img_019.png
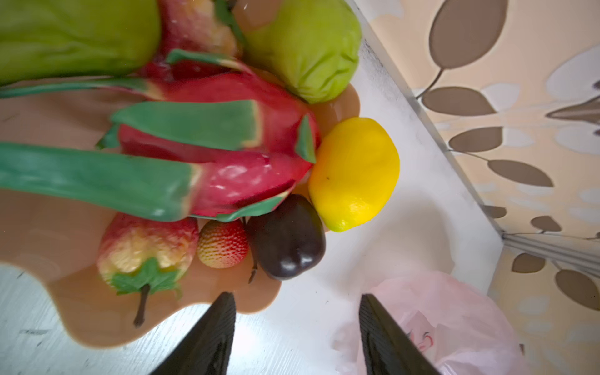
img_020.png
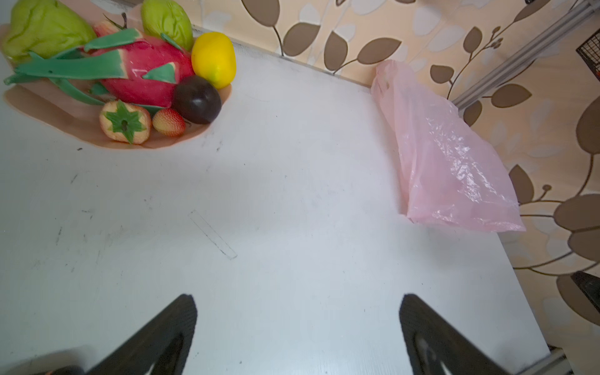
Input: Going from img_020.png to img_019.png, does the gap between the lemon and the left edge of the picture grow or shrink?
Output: Grow.
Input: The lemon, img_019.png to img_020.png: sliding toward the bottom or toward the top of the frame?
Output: Toward the top.
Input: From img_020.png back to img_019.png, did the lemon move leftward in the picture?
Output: No.
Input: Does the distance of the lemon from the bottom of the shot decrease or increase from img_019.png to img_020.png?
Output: Increase.
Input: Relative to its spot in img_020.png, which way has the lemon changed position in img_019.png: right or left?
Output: Right.
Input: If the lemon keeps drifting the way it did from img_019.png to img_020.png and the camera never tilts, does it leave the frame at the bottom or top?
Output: Top.
